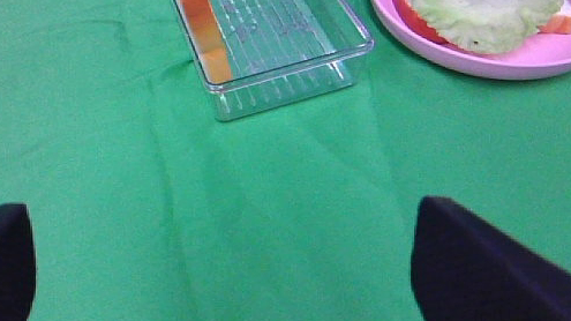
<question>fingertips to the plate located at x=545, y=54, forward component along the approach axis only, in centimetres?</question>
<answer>The plate located at x=545, y=54 is 34.1cm ahead.</answer>
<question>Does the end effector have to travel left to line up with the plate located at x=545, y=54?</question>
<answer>No</answer>
